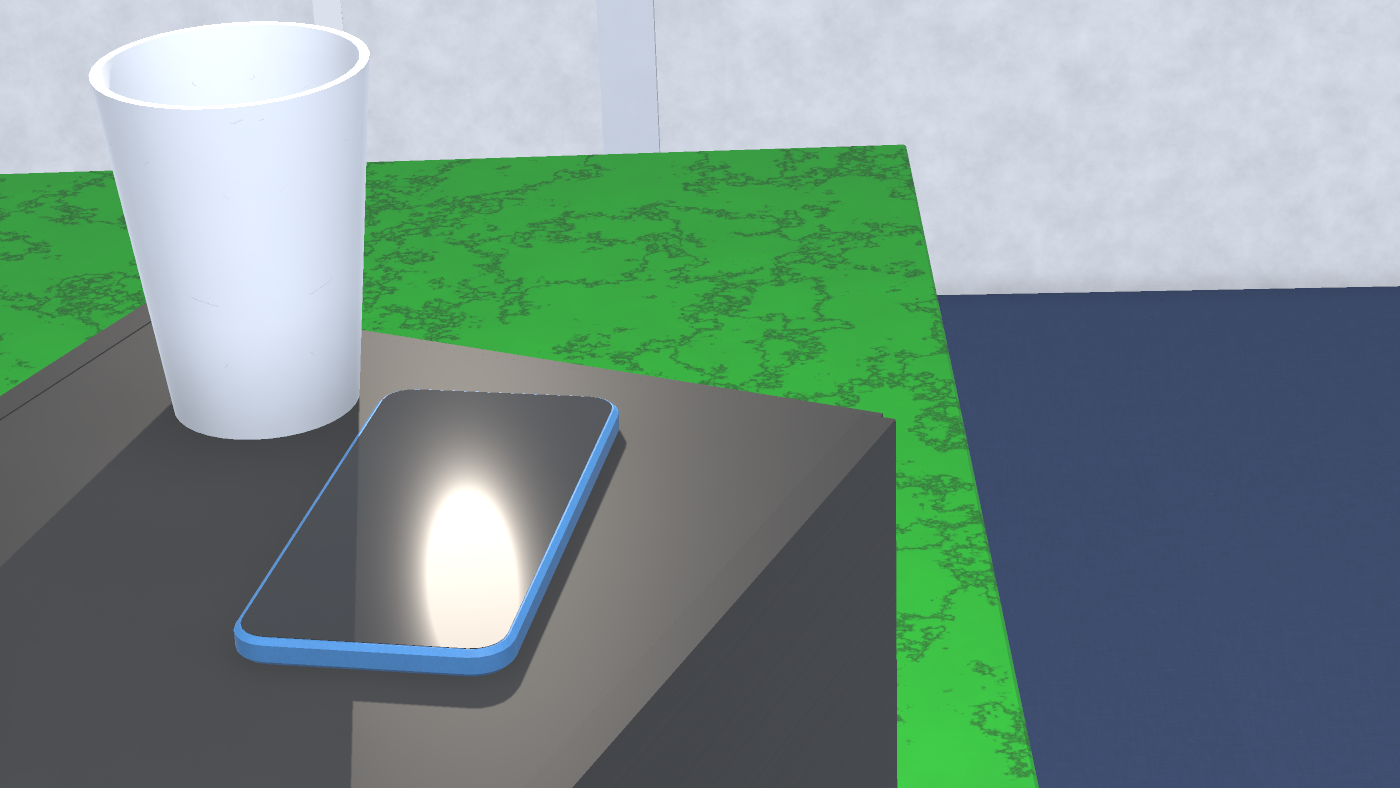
**Question:** Of the cup at (245, 215) and the spot at pixel (123, 23), which has the smaller depth?
**Answer:** the cup at (245, 215)

**Question:** Which has the larger distance to the camera, the phone at (433, 535) or the spot at pixel (1281, 305)?
**Answer:** the spot at pixel (1281, 305)

**Question:** What's the range from the camera to the spot at pixel (958, 50)? A rough figure will do.
**Answer:** 13 ft

**Question:** How far does the spot at pixel (685, 368) lie from the point of view of this shot? A rough figure will do.
**Answer:** 6 ft

**Question:** delta depth the spot at pixel (873, 55) vs the spot at pixel (312, 563)? A rough figure will do.
**Answer:** 11 ft

